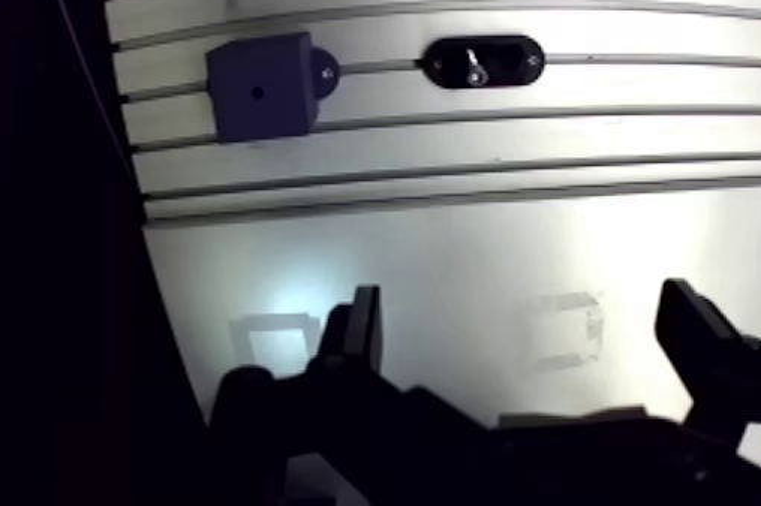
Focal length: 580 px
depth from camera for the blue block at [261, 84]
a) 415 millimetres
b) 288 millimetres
a)
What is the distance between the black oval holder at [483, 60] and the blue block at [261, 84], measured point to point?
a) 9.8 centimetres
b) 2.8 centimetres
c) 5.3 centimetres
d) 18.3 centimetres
d)
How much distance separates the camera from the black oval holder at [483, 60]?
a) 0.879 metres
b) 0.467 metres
b)
